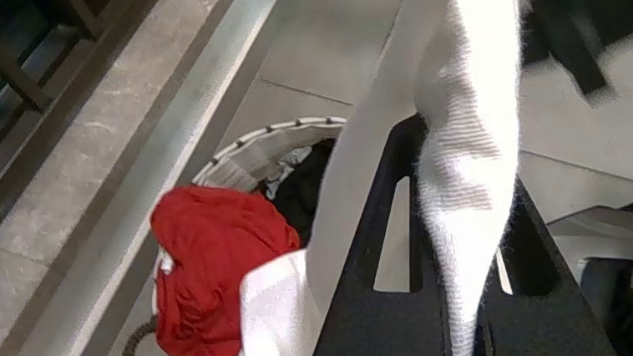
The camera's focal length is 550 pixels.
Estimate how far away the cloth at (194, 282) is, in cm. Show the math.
Real span ~ 19.4 cm
Opposite edges: (159, 345), (246, 193)
Span in the image = sqrt((246 - 159)**2 + (345 - 193)**2) = 175 px
Distance from the camera = focal length * real span / span in the image = 550 * 19.4 / 175 = 61.0 cm
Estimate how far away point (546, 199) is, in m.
1.062
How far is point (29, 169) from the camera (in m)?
0.726
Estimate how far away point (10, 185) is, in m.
0.705
